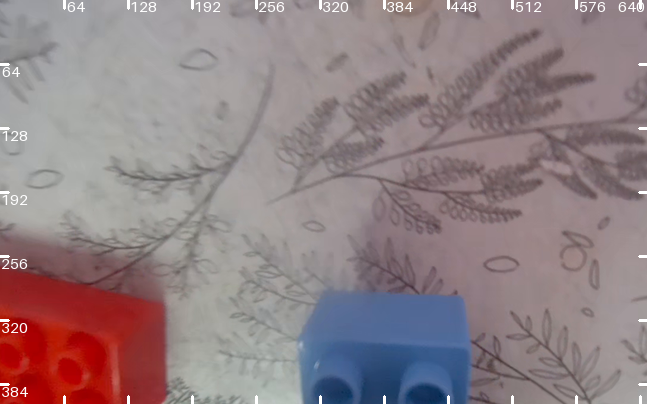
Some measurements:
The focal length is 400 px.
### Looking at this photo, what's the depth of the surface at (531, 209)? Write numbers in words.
nine centimetres

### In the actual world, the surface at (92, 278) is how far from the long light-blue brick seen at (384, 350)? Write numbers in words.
nine centimetres

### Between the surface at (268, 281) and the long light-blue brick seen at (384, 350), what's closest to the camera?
the long light-blue brick seen at (384, 350)

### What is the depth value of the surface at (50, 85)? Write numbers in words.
eleven centimetres

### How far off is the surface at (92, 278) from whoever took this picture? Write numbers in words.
twelve centimetres

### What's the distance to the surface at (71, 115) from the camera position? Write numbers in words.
eleven centimetres

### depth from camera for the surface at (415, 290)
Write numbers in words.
ten centimetres

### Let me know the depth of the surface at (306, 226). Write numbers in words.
ten centimetres

